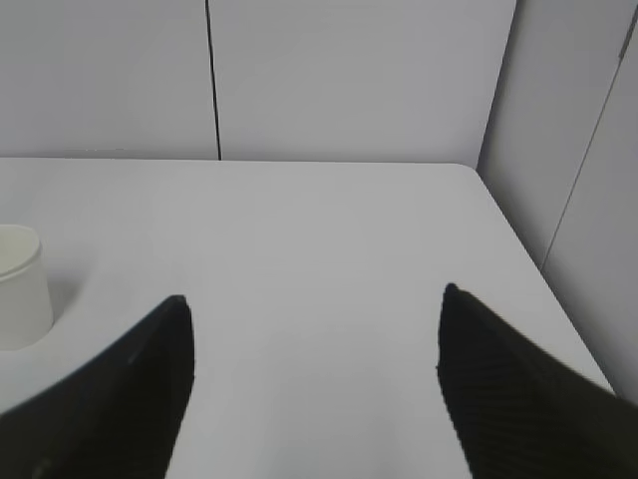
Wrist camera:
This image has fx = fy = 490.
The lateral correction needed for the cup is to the left.
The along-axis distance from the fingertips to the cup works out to 22.9 cm.
